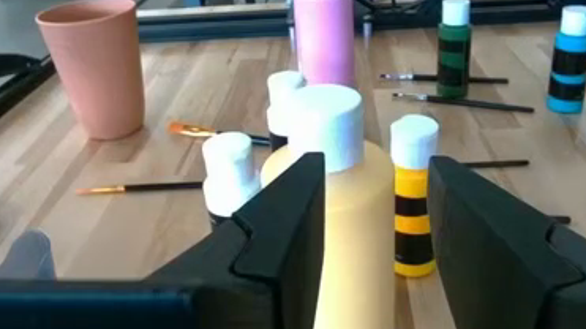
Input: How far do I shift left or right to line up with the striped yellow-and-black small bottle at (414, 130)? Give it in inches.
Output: 1.4 to the right
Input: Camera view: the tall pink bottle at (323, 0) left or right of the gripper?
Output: left
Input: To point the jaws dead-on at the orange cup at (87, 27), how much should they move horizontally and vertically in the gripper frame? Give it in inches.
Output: 8.6 to the left, 1.4 down
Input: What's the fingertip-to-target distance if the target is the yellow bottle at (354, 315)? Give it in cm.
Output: 9.7
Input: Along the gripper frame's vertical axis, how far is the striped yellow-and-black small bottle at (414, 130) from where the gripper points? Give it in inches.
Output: 2.3 down
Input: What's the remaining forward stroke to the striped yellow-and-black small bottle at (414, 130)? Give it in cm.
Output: 16.4
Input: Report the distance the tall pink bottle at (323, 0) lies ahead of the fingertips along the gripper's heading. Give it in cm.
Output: 31.2
